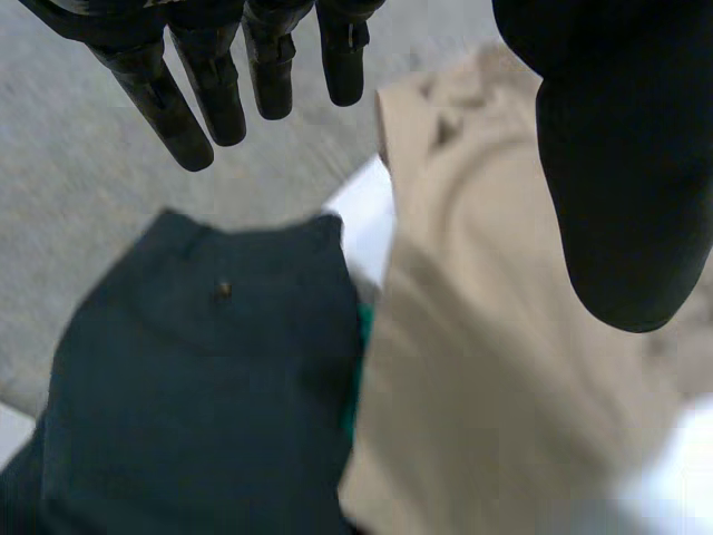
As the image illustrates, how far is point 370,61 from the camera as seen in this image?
0.67m

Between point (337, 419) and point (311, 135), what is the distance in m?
0.51

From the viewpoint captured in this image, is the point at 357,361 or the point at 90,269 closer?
the point at 357,361

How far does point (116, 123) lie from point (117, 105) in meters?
0.02

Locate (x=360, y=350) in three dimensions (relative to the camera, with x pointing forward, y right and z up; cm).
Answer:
(30.5, 0.2, -5.5)

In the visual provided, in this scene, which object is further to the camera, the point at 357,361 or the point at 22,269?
the point at 22,269

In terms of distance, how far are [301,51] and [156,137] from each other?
236 mm

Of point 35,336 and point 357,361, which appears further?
point 35,336

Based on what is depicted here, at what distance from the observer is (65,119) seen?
52.9 cm

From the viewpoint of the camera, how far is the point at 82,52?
1.697ft

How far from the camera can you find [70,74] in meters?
0.52

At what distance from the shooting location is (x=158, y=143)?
0.58 meters

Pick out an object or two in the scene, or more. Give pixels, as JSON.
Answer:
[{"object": "tan cloth", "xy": [491, 367]}]

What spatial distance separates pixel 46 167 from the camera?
0.54m

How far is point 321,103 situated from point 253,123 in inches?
4.25

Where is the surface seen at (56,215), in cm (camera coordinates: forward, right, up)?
(55.5, -38.5, 7.1)

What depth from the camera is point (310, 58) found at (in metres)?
0.63

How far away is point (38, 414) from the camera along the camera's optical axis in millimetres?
614
